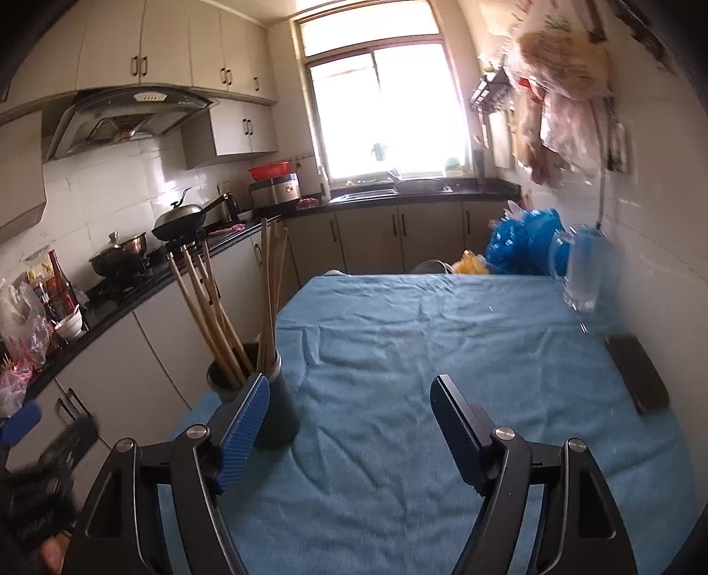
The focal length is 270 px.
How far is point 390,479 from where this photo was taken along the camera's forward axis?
8.81 inches

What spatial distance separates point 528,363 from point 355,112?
2147 millimetres

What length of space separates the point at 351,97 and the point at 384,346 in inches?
83.59

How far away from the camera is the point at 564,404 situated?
0.24 meters

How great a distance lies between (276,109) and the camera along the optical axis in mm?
1753

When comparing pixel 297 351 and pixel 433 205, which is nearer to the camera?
pixel 297 351

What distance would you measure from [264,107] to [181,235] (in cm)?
135.7

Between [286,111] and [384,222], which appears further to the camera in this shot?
[286,111]

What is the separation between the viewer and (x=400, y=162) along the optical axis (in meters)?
1.85

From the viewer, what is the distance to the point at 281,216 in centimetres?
163.9

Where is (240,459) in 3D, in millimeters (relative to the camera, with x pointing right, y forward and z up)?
(-37, 77, -52)

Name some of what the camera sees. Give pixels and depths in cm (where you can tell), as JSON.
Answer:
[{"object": "glass mug", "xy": [580, 270]}, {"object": "chopstick holder", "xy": [283, 412], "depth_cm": 26.6}]

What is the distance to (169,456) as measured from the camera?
62 mm

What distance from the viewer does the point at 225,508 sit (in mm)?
199

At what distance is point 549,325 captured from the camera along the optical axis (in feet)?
1.22

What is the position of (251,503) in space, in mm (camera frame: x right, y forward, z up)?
(-99, 208, -199)

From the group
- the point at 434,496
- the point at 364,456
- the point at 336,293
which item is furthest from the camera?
the point at 336,293

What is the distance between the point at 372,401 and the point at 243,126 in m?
1.96
